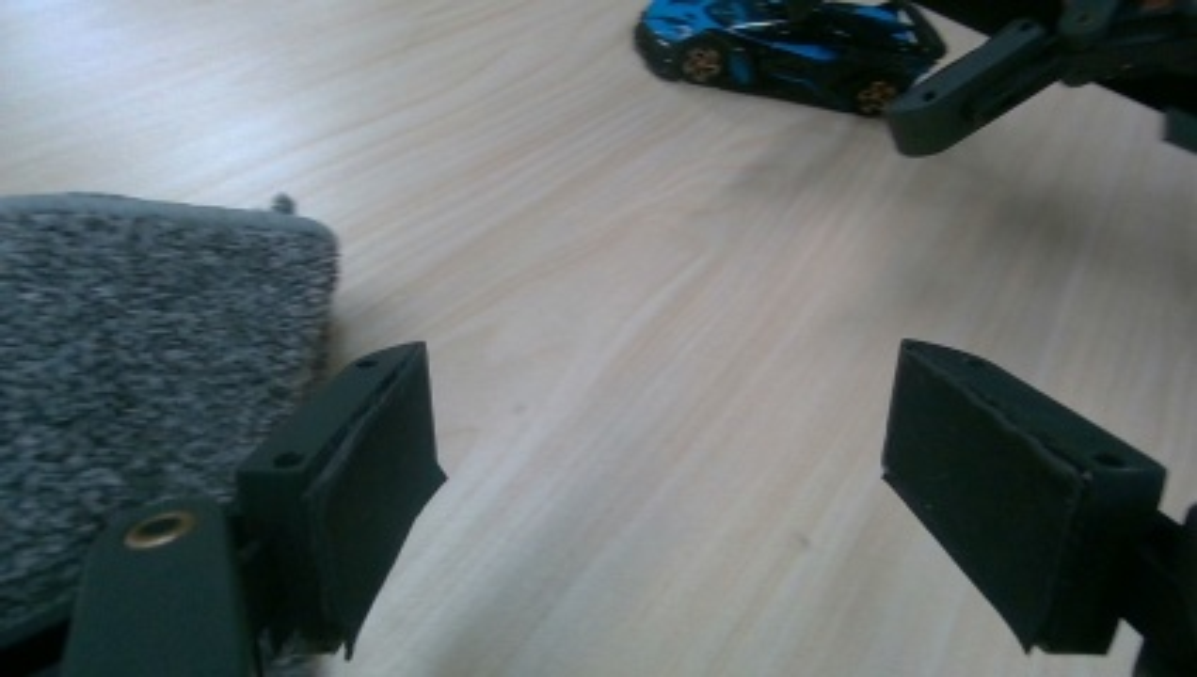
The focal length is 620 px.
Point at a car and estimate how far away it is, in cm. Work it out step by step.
Position in the image: (837, 55)
Edge pixels: (645, 57), (938, 57)
Size in pixels = 938 - 645 = 293 px
True size ≈ 14.1 cm
Distance = focal length * true size / size in pixels = 620 * 14.1 / 293 = 29.8 cm
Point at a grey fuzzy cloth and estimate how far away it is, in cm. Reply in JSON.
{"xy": [167, 297], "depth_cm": 13.4}
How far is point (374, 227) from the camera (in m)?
0.21
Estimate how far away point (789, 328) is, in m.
0.21
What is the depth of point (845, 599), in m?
0.16
